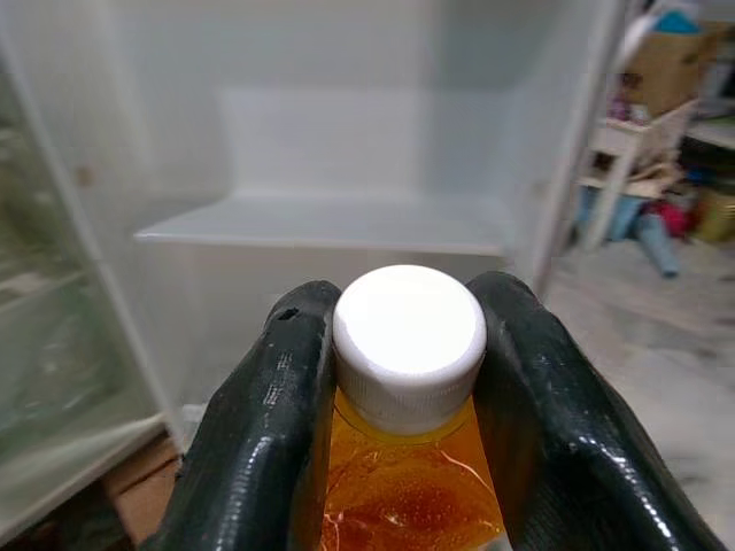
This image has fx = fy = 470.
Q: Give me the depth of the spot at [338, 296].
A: 8.8 centimetres
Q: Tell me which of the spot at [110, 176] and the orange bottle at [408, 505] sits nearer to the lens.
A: the orange bottle at [408, 505]
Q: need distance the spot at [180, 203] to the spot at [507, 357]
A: 37.6 centimetres
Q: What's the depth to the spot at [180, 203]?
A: 39.3 centimetres
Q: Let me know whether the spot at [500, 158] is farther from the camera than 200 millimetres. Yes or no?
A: yes
